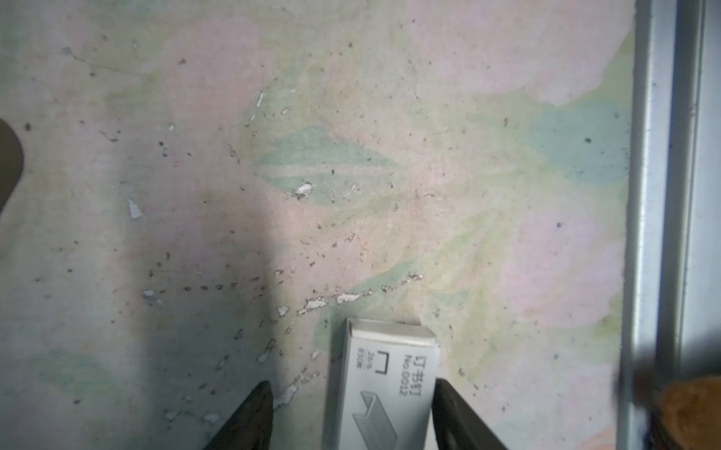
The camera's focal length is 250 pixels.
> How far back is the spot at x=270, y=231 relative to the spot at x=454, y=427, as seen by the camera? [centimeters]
~2.1 cm.
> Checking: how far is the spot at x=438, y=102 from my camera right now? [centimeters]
~9.0 cm.
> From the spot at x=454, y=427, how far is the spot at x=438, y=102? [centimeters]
~9.8 cm.
